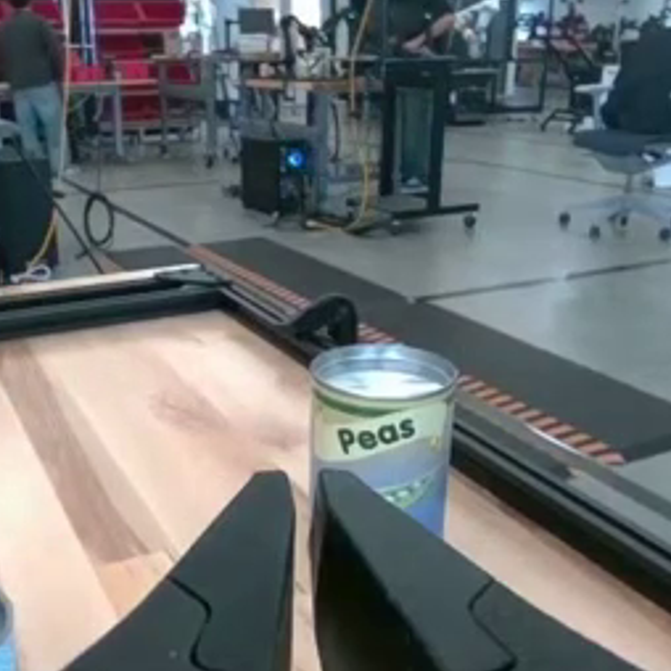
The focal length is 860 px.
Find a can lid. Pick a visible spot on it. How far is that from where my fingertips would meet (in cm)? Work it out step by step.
Where the fingertips would meet: pixel (311, 513), depth: about 10.9 cm
Can lid: pixel (397, 373), depth: about 39.6 cm
Ahead = object depth - fingertip depth = 39.6 - 10.9 = 28.7 cm
Right of the fingertips: about 6.8 cm
Down from the fingertips: about -1.6 cm
Distance = sqrt(ahead^2 + right^2 + down^2) = sqrt(28.7^2 + 6.8^2 + (-1.6)^2) = 29.5 cm
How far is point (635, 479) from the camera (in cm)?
218.0
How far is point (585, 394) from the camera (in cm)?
267.0
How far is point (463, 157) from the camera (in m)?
5.741
